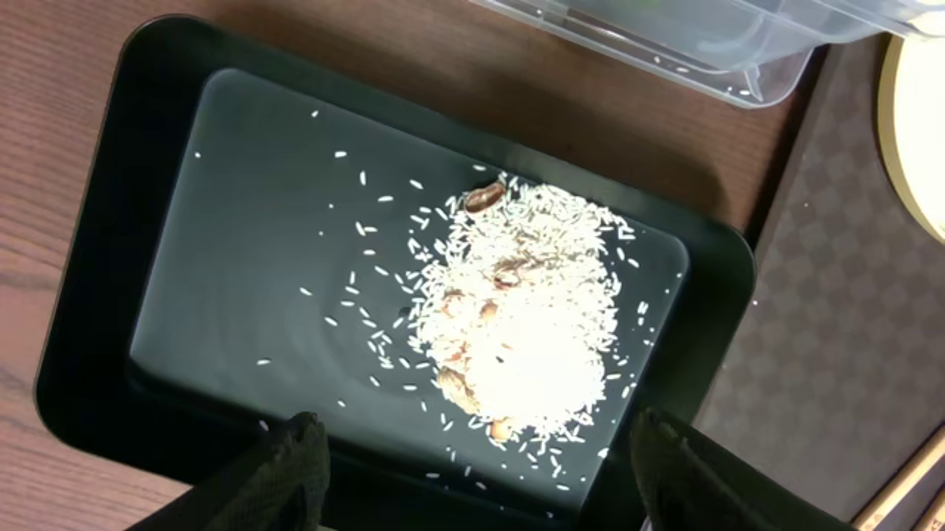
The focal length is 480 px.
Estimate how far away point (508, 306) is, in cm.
23.2
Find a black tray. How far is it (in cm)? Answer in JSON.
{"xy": [104, 221], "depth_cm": 19.7}
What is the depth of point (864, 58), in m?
0.225
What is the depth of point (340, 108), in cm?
22.1
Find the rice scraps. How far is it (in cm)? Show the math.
Pixel: (517, 332)
Edges: (491, 440), (540, 185)
Size in pixels = √((540 - 491)² + (440 - 185)²) = 260 px
Physical size ≈ 13.2 cm
Depth = focal length × physical size / size in pixels = 480 × 13.2 / 260 = 24.4 cm
